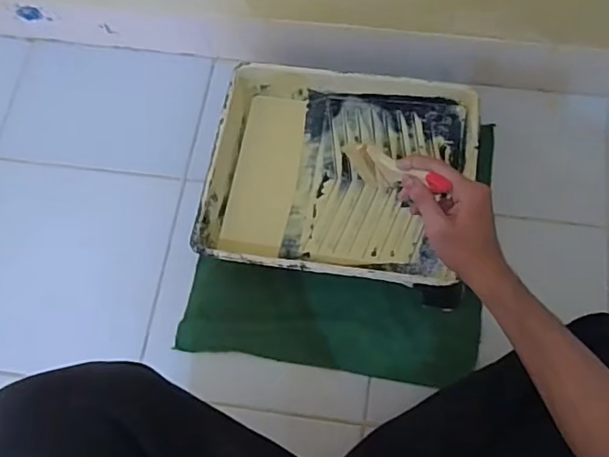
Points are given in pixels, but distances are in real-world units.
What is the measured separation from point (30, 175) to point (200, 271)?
0.333m

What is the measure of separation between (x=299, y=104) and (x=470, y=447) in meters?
0.510

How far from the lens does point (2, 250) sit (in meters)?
0.842

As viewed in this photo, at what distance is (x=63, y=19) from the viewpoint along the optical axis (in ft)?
2.749

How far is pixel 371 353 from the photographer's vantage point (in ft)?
2.266

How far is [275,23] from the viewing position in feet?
2.557

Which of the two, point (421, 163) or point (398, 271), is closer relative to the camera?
point (421, 163)

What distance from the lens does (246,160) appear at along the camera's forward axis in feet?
2.587

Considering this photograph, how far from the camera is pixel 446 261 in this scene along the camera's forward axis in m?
0.521

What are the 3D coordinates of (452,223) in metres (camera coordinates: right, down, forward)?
(0.143, -0.004, 0.515)

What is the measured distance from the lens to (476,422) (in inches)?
21.49

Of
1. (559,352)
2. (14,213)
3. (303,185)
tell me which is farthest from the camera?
(14,213)

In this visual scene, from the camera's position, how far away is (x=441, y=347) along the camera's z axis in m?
0.681

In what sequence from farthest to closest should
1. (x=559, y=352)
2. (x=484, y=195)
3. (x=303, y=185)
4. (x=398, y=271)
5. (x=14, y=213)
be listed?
(x=14, y=213), (x=303, y=185), (x=398, y=271), (x=484, y=195), (x=559, y=352)

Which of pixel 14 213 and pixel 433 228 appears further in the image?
pixel 14 213

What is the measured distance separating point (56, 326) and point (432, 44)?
0.709 metres

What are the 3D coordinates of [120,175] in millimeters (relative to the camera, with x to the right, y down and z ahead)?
(-298, -85, 913)

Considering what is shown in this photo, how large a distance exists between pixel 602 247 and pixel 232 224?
50.0cm

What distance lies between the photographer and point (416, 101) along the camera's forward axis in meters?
0.750

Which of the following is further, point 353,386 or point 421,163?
point 353,386

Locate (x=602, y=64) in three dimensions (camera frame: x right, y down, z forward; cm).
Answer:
(41.0, -22.6, 72.4)

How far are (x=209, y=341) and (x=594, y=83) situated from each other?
638 millimetres

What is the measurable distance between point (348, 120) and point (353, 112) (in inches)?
0.51
